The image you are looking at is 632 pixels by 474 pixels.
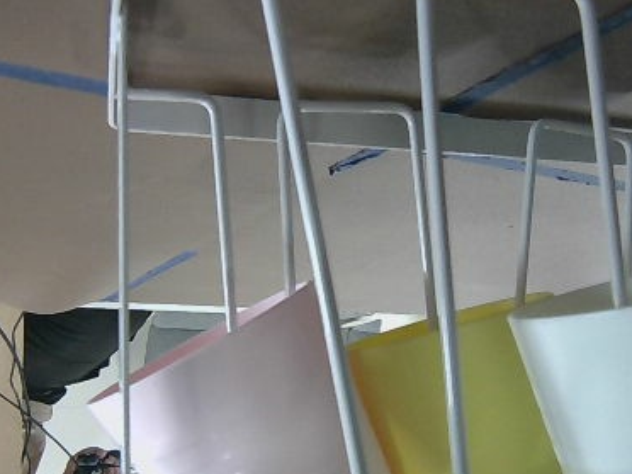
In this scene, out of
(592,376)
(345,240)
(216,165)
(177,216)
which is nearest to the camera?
(592,376)

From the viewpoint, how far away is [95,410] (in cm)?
22.1

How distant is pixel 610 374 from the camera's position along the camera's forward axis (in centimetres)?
14.1

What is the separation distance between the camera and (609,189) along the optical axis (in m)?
0.178

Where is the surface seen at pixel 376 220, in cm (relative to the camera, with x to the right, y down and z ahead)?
(3.2, -0.9, 42.4)

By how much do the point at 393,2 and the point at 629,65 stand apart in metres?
0.087

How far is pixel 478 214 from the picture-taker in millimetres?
423

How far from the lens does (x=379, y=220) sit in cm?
42.4

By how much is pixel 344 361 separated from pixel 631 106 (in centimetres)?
18.7

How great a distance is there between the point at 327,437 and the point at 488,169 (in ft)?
0.581

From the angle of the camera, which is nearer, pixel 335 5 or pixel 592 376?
pixel 592 376

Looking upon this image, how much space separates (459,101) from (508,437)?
11.6 centimetres

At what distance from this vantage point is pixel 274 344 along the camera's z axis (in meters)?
0.210

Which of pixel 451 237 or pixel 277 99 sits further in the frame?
pixel 451 237

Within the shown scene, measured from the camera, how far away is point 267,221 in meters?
0.418

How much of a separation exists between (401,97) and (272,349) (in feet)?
0.345

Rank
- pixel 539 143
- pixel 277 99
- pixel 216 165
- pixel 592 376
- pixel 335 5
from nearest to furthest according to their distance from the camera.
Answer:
pixel 592 376, pixel 335 5, pixel 216 165, pixel 277 99, pixel 539 143

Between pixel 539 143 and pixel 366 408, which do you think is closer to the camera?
pixel 366 408

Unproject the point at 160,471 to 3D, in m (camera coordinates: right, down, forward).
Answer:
(-0.042, 0.063, 0.212)

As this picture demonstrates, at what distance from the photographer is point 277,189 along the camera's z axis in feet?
1.203

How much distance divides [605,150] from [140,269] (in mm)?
394

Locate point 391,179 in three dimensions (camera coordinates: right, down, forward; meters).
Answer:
(0.034, -0.026, 0.357)

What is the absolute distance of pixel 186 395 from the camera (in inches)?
8.02
